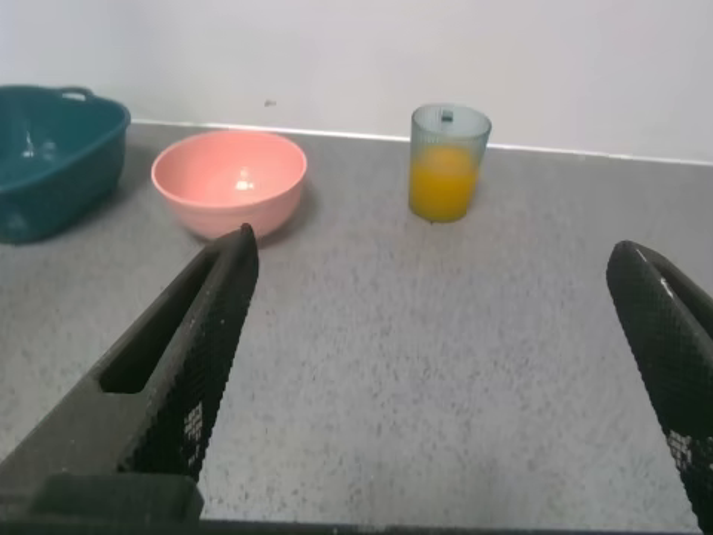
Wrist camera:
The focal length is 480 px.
width of the orange liquid in scene: 69 millimetres.
the orange liquid distance from viewpoint: 510 millimetres.
the orange liquid at (443, 180) to the pink bowl at (228, 173) straight line: 239 millimetres.
distance camera to the pink bowl: 537 millimetres.
